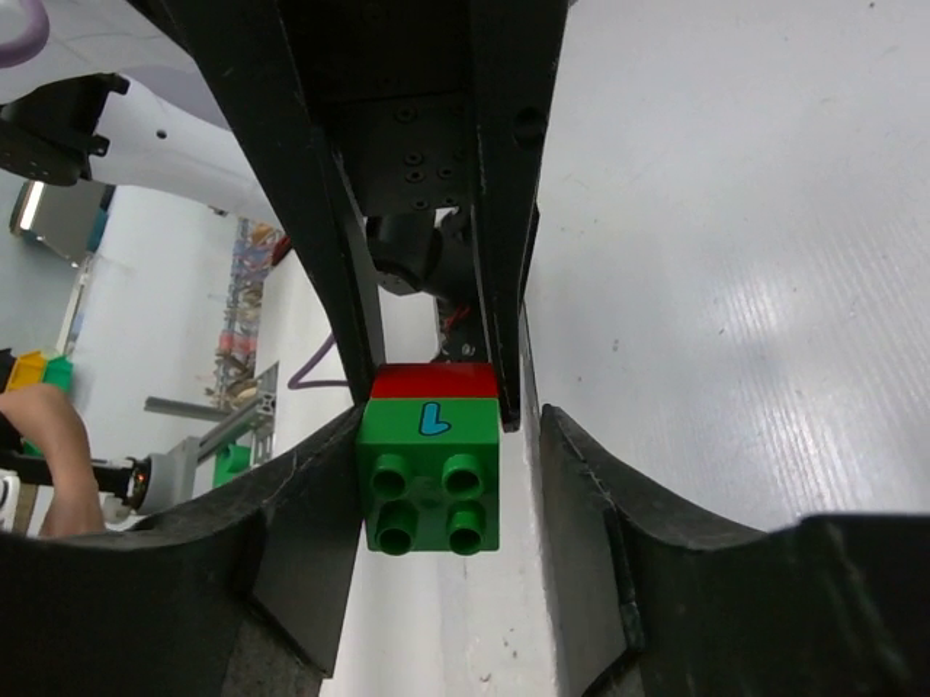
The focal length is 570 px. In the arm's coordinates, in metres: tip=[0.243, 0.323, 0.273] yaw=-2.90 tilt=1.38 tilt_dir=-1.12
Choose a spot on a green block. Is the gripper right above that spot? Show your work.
Green block: at (427, 450)
Going straight down, the gripper lands at: (456, 416)
Error right in the picture ≈ 0.013 m (measured parallel to the ground, though from here the point appears left of the landing spot)
Error up in the picture ≈ -0.015 m
Picture right, in the arm's axes = (cos(yaw), sin(yaw)) = (cos(-2.90), sin(-2.90)) = (-0.971, -0.239)
Picture up, in the arm's axes = (-sin(yaw), cos(yaw)) = (0.239, -0.971)
Move = error right × picture right + error up × picture up = 0.013 × (-0.971, -0.239) + (-0.015) × (0.239, -0.971) = (-0.016, 0.011) m
Target = tip + move = (0.243, 0.323) + (-0.016, 0.011) = (0.227, 0.334) m
Distance to move = √((-0.016)² + 0.011²) = 0.019 m
Lined up (within 0.02 m)? 0.019 < 0.02, so yes
